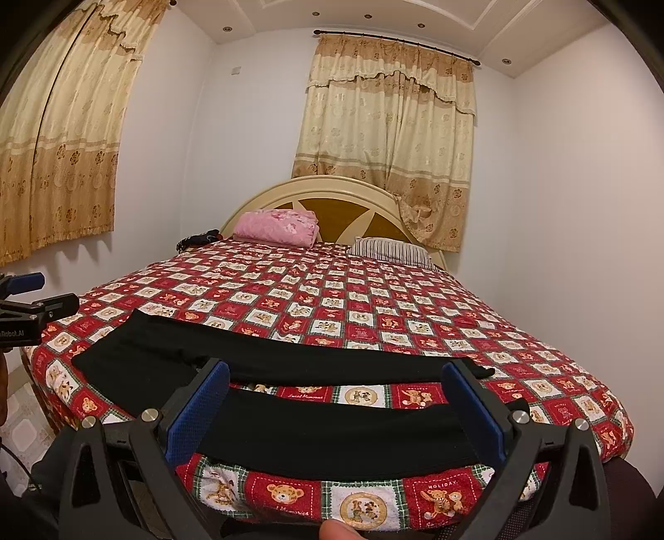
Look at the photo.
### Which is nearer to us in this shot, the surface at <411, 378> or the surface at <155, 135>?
surface at <411, 378>

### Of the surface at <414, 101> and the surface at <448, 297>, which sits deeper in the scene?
surface at <414, 101>

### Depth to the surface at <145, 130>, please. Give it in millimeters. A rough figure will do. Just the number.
1248

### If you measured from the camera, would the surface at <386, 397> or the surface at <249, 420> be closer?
surface at <249, 420>

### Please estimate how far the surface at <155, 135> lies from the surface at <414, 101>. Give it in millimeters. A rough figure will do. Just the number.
2105

